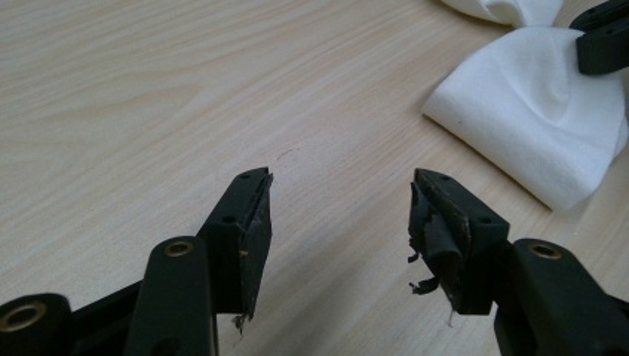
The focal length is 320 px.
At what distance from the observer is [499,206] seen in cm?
15.2

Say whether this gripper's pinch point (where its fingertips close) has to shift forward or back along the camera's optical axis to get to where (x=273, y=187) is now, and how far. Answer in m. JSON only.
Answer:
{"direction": "forward", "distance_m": 0.027}

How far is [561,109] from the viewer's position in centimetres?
16.7

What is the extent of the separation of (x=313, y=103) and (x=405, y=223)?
7.8 centimetres

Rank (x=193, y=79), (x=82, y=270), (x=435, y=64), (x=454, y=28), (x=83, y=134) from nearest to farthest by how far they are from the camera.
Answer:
(x=82, y=270)
(x=83, y=134)
(x=193, y=79)
(x=435, y=64)
(x=454, y=28)

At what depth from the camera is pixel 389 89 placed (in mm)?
184

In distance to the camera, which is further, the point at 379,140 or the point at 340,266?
the point at 379,140

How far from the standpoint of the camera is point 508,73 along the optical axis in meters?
0.17

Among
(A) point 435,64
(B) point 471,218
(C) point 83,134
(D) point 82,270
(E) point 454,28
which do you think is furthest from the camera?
(E) point 454,28

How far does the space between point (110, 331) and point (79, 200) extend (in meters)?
0.09

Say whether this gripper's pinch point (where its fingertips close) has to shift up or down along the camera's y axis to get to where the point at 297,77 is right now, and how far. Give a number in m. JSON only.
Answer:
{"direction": "up", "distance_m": 0.063}

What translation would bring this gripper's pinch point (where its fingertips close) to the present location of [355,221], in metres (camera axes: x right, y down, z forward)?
(0.008, 0.011, 0.024)

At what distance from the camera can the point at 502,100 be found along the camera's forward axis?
0.539ft

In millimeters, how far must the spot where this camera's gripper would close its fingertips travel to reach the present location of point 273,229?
34

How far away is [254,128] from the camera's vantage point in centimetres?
15.7

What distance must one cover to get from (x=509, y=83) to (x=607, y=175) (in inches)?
2.89

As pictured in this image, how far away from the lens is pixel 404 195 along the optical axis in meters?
0.15

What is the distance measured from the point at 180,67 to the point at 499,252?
16.8 centimetres

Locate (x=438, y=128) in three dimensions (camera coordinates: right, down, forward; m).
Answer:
(0.067, -0.027, 0.174)

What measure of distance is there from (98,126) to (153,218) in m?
0.06

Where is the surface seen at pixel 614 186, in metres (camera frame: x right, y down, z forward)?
(0.159, 0.004, 0.169)

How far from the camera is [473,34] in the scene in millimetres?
227

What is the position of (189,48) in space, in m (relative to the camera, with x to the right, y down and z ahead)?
(-0.070, -0.073, 0.179)

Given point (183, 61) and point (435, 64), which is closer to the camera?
point (183, 61)

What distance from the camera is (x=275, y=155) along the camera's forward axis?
0.15 m

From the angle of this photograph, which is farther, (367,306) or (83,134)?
(83,134)

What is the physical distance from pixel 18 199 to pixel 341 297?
5.11 inches
